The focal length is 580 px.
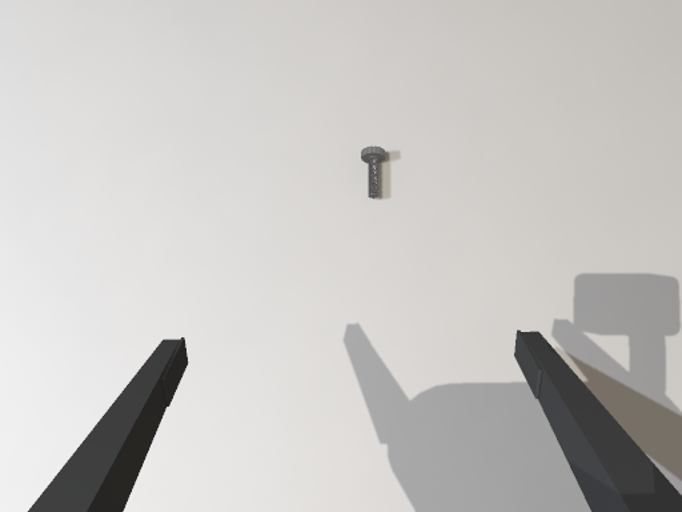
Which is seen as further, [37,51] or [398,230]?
[37,51]

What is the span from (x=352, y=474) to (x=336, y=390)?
43mm

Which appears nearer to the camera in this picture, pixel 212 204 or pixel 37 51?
pixel 212 204

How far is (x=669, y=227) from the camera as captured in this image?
1.053 ft

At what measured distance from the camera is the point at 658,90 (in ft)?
1.139

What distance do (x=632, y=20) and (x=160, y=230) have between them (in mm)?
319

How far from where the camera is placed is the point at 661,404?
0.293 m

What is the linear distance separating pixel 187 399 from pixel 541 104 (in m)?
0.268

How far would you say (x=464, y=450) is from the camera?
0.294 meters

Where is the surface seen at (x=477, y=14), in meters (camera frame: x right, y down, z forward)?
(0.088, -0.156, 0.374)

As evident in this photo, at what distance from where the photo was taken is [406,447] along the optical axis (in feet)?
0.975

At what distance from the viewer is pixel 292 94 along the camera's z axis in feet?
1.206

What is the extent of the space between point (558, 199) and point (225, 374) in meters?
0.211

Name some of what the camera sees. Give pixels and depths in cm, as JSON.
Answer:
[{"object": "bolt", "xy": [373, 162], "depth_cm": 33.7}]

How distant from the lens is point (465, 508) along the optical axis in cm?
28.6

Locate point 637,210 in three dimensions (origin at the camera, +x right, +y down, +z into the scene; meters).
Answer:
(0.166, -0.026, 0.326)

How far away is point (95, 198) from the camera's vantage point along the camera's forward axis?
1.169 ft

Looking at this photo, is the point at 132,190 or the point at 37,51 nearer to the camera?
the point at 132,190
